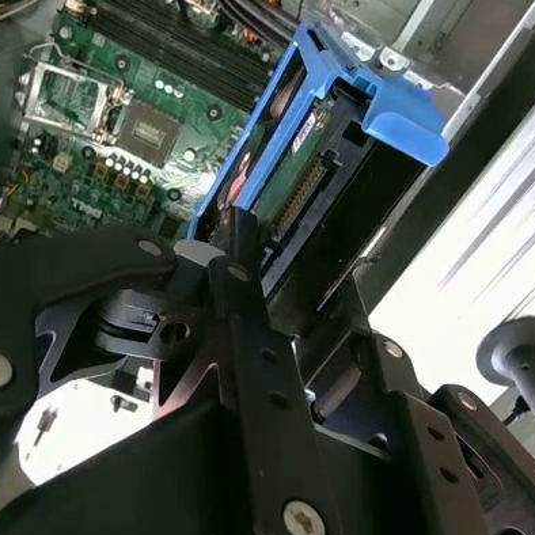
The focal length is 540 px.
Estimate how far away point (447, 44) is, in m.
0.375
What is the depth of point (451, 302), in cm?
50.1
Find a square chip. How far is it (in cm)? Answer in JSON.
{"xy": [148, 133], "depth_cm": 41.3}
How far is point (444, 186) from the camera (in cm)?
26.5
